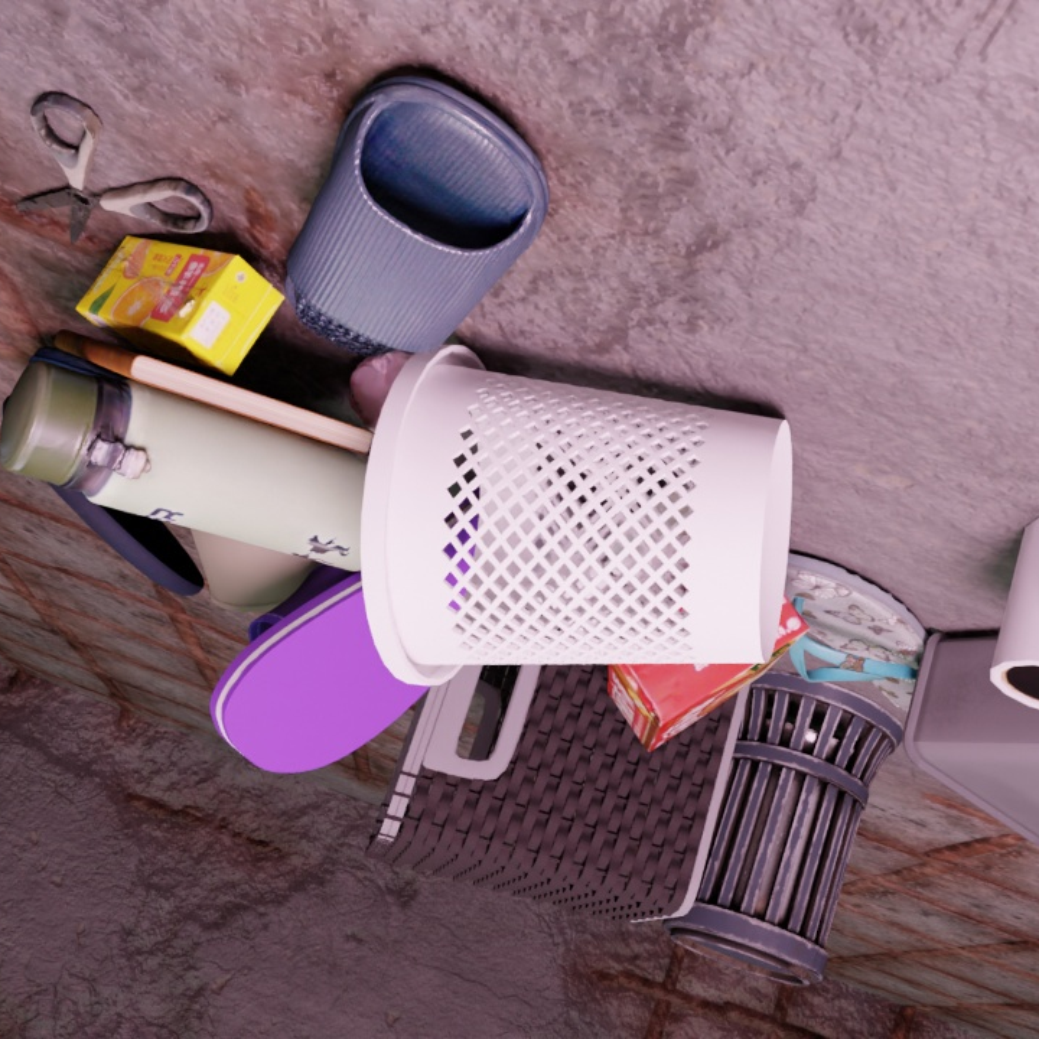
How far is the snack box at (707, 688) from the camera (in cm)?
91.8
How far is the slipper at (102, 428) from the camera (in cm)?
94.7
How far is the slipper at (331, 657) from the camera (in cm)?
92.0
